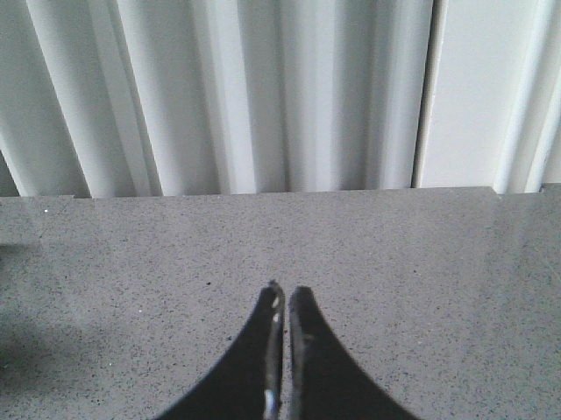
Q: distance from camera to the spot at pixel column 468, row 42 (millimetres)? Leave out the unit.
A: 566
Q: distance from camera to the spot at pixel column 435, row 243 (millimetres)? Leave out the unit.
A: 570
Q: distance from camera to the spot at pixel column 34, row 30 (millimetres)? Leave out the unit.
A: 598
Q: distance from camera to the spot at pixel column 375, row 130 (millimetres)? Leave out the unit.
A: 659
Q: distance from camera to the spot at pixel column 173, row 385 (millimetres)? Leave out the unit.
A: 413
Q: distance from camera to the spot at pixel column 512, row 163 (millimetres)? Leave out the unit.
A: 647
